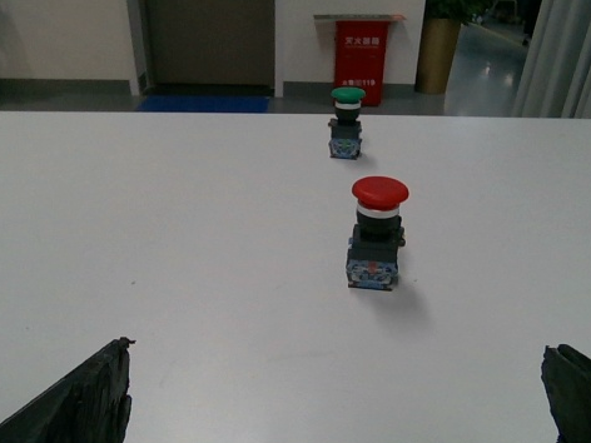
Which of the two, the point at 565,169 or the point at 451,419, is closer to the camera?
the point at 451,419

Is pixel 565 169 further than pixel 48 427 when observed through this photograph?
Yes

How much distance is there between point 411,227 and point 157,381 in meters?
0.261

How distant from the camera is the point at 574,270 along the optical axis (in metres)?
0.394

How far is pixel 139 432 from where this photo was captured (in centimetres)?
25.3

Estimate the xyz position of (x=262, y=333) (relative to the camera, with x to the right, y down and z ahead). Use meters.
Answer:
(-0.022, 0.073, 0.322)

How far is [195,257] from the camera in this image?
1.317 feet

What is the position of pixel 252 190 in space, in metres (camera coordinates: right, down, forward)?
(-0.044, -0.031, 0.509)

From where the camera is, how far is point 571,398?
9.0 centimetres

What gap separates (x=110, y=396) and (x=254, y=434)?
183 mm

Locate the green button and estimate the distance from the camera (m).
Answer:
(347, 123), 0.577 m

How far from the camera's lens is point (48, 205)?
18.75 inches

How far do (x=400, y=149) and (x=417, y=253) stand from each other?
0.770ft

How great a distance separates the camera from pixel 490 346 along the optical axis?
316 mm

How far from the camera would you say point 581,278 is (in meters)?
0.385

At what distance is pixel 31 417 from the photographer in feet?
0.235

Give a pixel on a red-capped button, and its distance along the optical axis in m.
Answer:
(376,235), 0.340 m

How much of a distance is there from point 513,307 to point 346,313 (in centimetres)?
12.0

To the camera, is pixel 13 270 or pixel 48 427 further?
pixel 13 270
